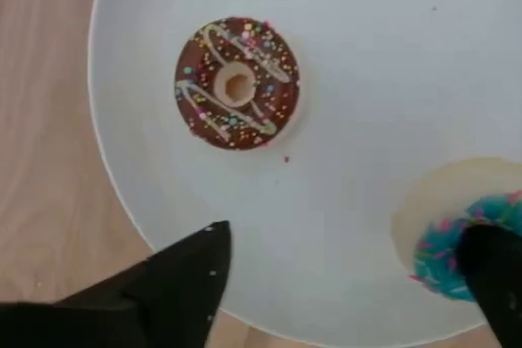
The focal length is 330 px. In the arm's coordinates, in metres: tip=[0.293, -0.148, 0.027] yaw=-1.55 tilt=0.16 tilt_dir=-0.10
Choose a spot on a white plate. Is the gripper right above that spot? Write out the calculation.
White plate: pixel (390, 76)
Where the gripper would land: (333, 202)
Gap right in the image ≈ 0.022 m
Gap up in the image ≈ 0.051 m
Image right, in the arm's axes = (cos(yaw), sin(yaw)) = (cos(-1.55), sin(-1.55)) = (0.021, -1.000)
Image up, in the arm's axes = (-sin(yaw), cos(yaw)) = (1.000, 0.021)
Move = gap right × image right + gap up × image up = 0.022 × (0.021, -1.000) + 0.051 × (1.000, 0.021) = (0.051, -0.021) m
Goal = tip + move = (0.293, -0.148) + (0.051, -0.021) = (0.344, -0.169) m
Length of the move = √(0.051² + (-0.021)²) = 0.055 m
Lined up (within 0.02 m)? 0.055 ≥ 0.02, so no
